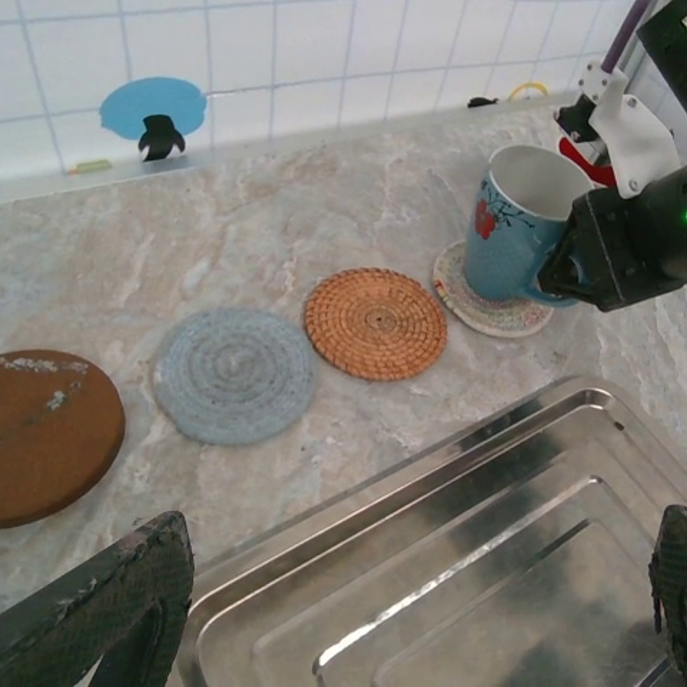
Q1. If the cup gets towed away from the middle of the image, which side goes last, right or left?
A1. left

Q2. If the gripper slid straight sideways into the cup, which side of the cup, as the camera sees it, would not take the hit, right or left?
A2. right

